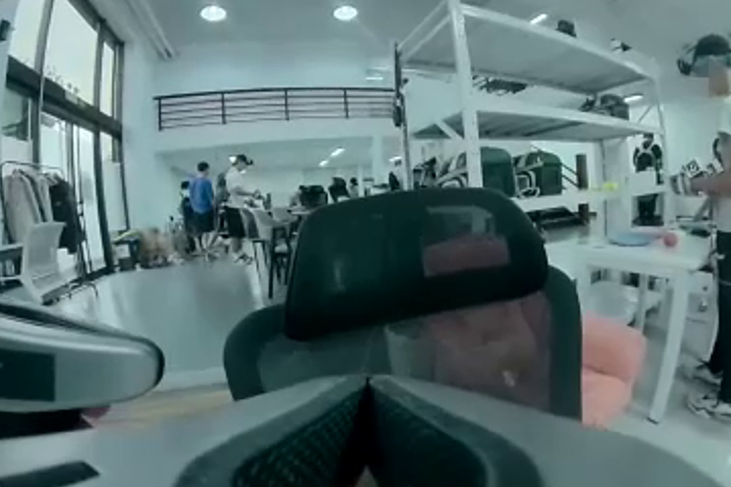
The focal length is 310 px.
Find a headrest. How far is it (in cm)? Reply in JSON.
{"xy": [420, 253], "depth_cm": 39.8}
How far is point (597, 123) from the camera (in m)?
1.402
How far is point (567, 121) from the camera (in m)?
1.387
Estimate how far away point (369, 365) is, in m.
0.398
